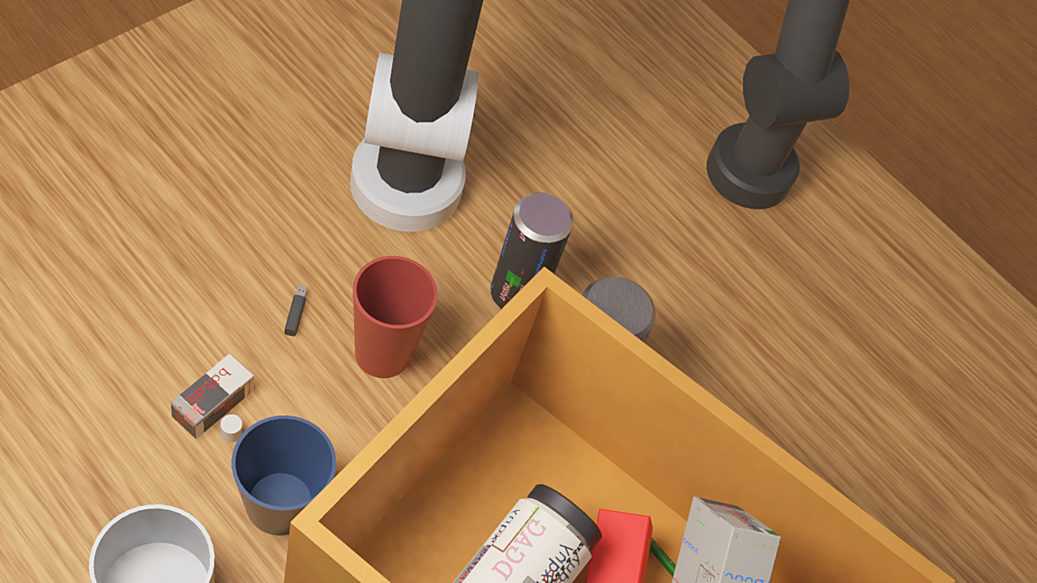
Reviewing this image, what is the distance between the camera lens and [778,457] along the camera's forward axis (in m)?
1.076

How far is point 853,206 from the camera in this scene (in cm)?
144.7

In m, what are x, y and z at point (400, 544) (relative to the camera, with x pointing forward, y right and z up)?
(1.160, -0.099, -0.212)

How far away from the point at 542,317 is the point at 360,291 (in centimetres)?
15.9

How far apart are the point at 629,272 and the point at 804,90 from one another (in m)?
0.239

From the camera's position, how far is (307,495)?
1.166 metres

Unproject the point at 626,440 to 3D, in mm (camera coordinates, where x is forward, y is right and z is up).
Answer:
(1195, 93, -128)

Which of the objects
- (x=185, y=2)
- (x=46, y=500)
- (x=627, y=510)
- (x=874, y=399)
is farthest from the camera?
(x=185, y=2)

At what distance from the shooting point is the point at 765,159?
4.517 feet

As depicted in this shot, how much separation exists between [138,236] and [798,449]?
64.0 cm

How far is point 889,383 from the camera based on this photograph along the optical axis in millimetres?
1338

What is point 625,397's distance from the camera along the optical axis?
115.3cm

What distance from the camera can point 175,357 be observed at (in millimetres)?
1215

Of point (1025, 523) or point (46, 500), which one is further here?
point (1025, 523)

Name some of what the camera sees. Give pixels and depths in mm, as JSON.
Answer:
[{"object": "cup", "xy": [281, 470], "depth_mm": 1168}, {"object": "plug", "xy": [296, 312], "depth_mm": 1247}]

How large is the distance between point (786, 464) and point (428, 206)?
16.92 inches

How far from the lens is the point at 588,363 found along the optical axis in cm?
115.4

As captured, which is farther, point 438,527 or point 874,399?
point 874,399
